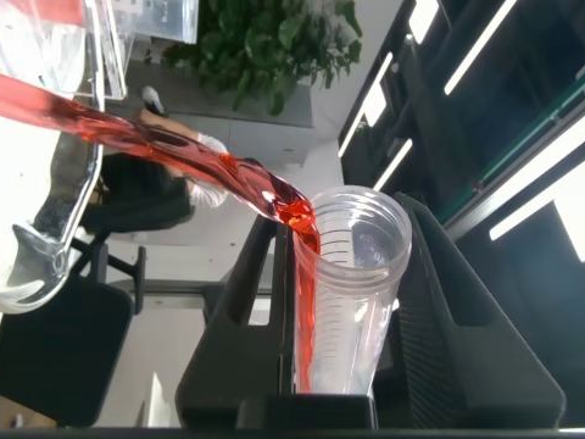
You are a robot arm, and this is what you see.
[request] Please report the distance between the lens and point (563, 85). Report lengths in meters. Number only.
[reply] 3.134
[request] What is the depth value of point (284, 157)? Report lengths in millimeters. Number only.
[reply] 3739
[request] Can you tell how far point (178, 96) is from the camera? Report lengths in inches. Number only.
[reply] 124.2
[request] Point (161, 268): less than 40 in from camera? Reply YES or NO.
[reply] NO.
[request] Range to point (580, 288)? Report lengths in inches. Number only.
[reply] 128.8
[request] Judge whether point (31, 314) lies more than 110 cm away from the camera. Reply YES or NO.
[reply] NO.
